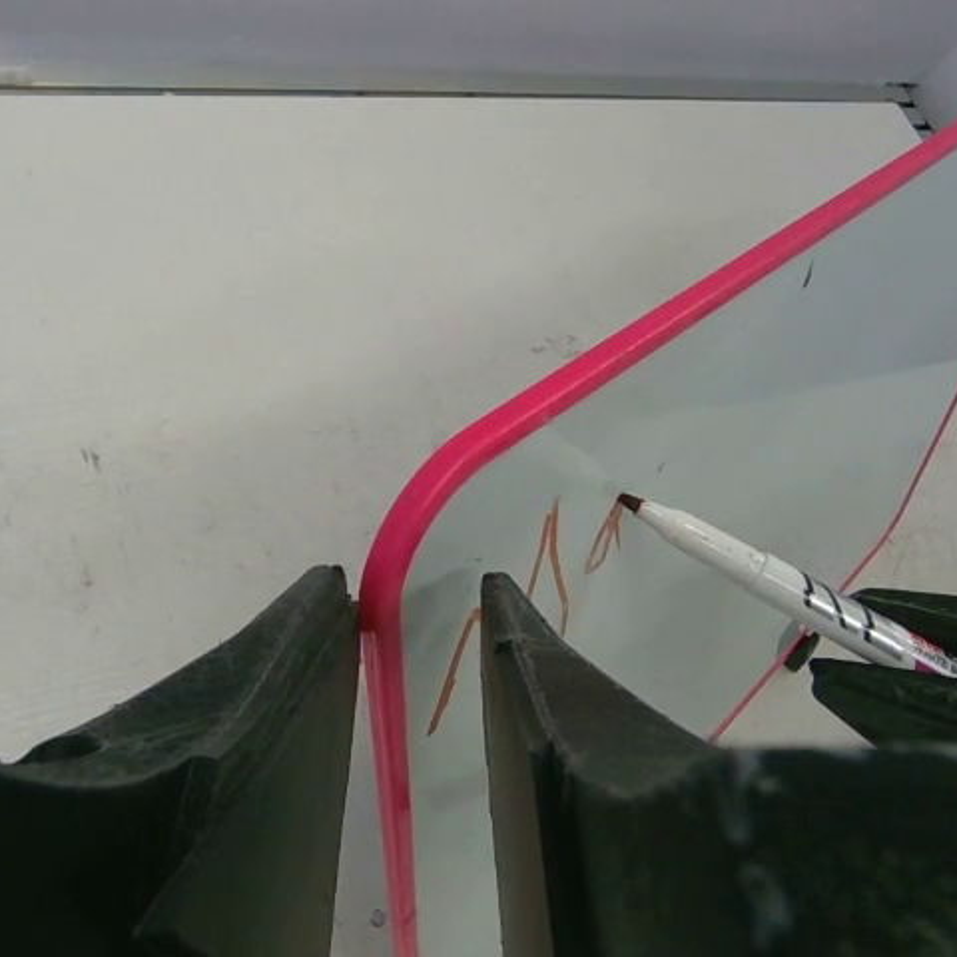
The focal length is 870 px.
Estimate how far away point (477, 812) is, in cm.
22.1
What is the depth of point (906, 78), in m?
0.87
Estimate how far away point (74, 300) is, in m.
0.44
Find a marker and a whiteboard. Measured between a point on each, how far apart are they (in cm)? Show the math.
Marker: at (878, 638), depth: about 18.7 cm
Whiteboard: at (754, 409), depth: about 23.1 cm
Difference across the image: about 5.5 cm
Depth difference = 23.1 - 18.7 = 4.4 cm
Total distance = sqrt(difference across the image^2 + depth difference^2) = sqrt(5.5^2 + 4.4^2) = 7.0 cm
